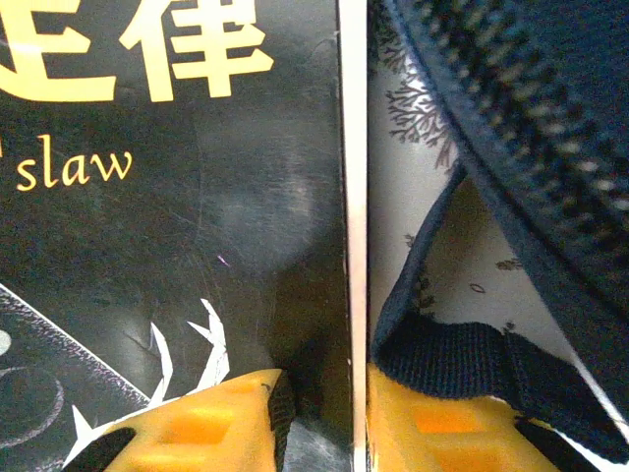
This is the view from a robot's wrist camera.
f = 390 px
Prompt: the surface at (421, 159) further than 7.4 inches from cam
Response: no

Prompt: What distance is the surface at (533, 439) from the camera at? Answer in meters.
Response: approx. 0.058 meters

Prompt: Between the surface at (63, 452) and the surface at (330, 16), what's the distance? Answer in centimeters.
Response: approx. 13.2 centimeters

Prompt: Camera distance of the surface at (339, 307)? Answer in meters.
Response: approx. 0.089 meters

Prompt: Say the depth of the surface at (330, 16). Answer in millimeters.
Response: approx. 70 millimeters

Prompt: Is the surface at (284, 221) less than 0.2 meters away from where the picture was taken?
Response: yes

